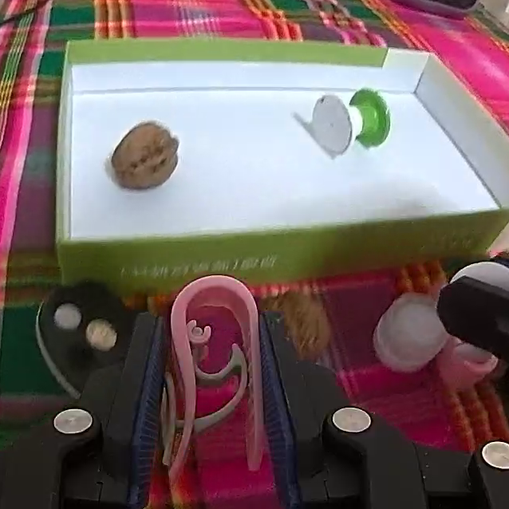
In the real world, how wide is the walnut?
2.7 cm.

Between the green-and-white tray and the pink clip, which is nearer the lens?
The pink clip.

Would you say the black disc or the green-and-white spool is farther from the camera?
The green-and-white spool.

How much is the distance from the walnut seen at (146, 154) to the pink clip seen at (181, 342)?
11.6 cm.

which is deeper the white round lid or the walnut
The walnut.

